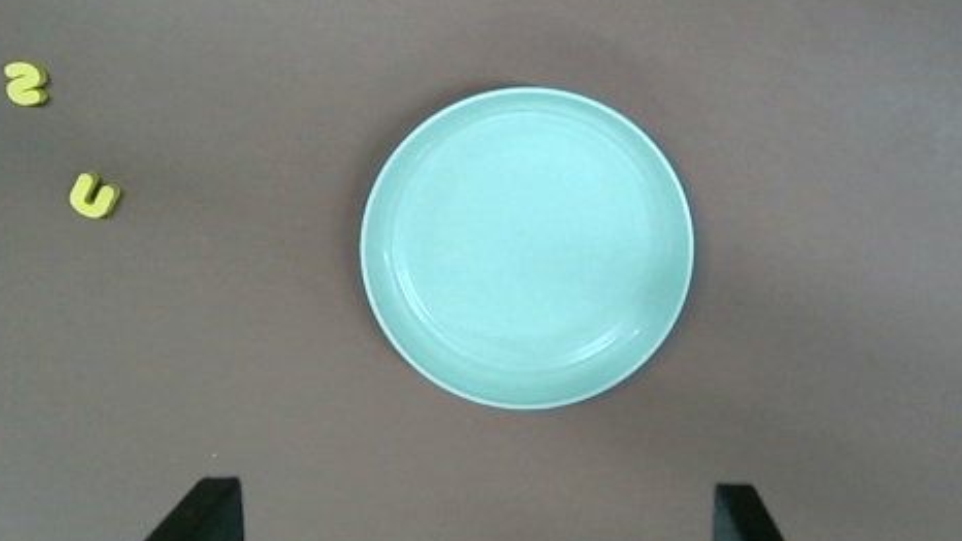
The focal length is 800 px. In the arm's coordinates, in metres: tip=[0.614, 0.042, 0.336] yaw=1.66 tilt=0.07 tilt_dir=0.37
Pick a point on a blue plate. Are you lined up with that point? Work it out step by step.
Blue plate: pixel (525, 246)
Spot straight below the gripper: (504, 208)
Error right in the picture ≈ 0.012 m
Error up in the picture ≈ -0.024 m
Picture right, in the arm's axes = (cos(yaw), sin(yaw)) = (cos(1.66), sin(1.66)) = (-0.089, 0.996)
Picture up, in the arm's axes = (-sin(yaw), cos(yaw)) = (-0.996, -0.089)
Move = error right * picture right + error up * picture up = 0.012 * (-0.089, 0.996) + (-0.024) * (-0.996, -0.089) = (0.023, 0.014) m
New position = tip + move = (0.614, 0.042) + (0.023, 0.014) = (0.637, 0.056) m
Length of the move = sqrt(0.023^2 + 0.014^2) = 0.027 m
Lined up (within 0.02 m)? 0.027 >= 0.02, so no
